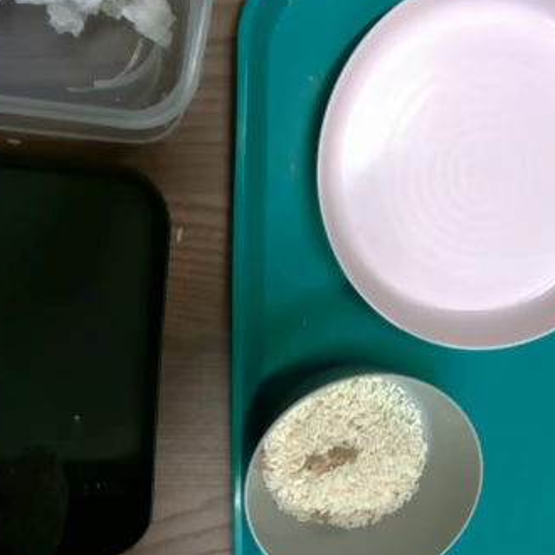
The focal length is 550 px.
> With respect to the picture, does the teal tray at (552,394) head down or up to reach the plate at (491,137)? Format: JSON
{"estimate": "up"}
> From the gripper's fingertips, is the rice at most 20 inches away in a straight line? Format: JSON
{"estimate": true}
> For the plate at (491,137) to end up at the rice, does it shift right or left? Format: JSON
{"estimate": "left"}
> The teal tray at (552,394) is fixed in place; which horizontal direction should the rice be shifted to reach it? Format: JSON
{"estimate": "right"}
